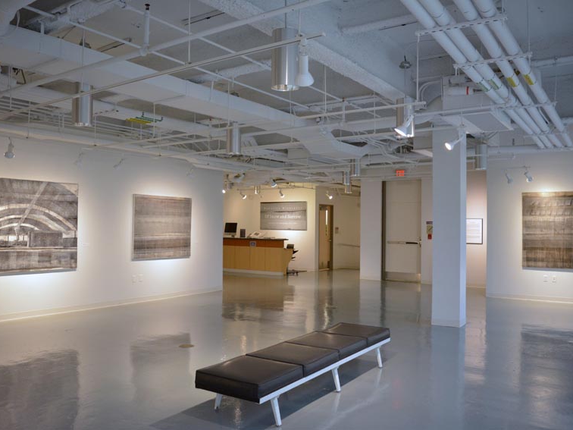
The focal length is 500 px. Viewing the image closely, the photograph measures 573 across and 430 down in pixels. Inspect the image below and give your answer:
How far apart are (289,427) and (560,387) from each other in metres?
2.89

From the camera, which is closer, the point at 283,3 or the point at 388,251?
the point at 283,3

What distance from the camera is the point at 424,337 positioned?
7213 mm

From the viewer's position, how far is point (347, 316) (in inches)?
344

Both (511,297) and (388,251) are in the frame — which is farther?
(388,251)

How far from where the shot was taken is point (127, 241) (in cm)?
1008

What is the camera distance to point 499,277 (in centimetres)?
1126

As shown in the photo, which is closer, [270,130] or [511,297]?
[270,130]

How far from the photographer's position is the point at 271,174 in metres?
14.0

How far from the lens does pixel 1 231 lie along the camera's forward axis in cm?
799

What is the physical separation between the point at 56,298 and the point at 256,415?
5.92 m

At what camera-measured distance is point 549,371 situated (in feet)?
18.1

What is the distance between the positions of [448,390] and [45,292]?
267 inches

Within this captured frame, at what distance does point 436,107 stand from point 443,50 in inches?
29.8

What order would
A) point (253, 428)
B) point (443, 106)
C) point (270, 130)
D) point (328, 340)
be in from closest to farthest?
1. point (253, 428)
2. point (328, 340)
3. point (443, 106)
4. point (270, 130)

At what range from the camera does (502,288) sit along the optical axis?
11221 millimetres

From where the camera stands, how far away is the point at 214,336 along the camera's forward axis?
278 inches

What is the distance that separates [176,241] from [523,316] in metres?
7.07

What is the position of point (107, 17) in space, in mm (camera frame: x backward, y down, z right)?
(-5395, -2123, -1931)

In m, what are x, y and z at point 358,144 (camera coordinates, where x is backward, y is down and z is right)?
(-11.15, -1.55, 1.58)

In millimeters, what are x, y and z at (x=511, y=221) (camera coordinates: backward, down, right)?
(-11178, 133, 4956)

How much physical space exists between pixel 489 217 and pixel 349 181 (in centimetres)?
336

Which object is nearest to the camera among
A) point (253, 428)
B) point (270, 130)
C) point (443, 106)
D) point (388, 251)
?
point (253, 428)
